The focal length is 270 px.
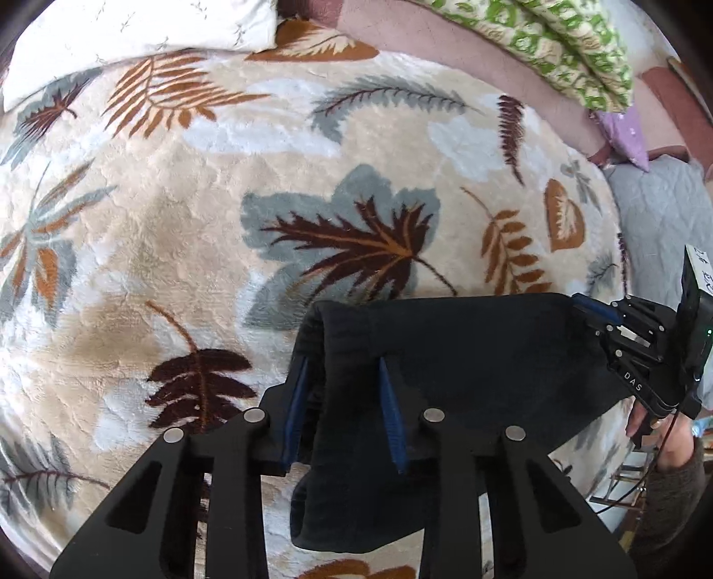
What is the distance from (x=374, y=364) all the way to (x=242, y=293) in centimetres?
8.3

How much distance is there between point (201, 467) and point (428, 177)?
0.796ft

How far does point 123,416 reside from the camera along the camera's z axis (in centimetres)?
10.8

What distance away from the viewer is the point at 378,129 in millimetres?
211

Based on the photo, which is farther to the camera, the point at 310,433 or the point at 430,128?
the point at 430,128

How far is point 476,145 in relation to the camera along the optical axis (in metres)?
0.249

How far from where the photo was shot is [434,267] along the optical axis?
195mm

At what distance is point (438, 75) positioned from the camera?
275 mm

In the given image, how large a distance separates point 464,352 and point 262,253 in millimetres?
136

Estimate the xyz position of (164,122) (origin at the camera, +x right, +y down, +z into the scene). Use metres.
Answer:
(-0.145, -0.137, 0.155)

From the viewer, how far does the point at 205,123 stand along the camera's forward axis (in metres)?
0.165

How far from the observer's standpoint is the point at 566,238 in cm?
27.0

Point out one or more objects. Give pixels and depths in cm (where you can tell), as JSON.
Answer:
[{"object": "grey cover", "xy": [659, 209]}, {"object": "pink headboard", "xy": [401, 45]}, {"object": "leaf-patterned blanket", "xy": [178, 222], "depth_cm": 14.6}, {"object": "black pants", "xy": [445, 356], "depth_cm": 15.0}, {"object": "green patterned quilt", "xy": [556, 45]}, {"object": "white pillow", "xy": [133, 31]}]

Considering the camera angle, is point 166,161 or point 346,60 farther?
point 346,60

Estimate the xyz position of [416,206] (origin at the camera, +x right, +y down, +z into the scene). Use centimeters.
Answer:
(5.7, -6.7, 20.2)

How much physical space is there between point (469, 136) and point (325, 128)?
17.1 cm

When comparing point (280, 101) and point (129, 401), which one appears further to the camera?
point (280, 101)

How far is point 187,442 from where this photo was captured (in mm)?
61
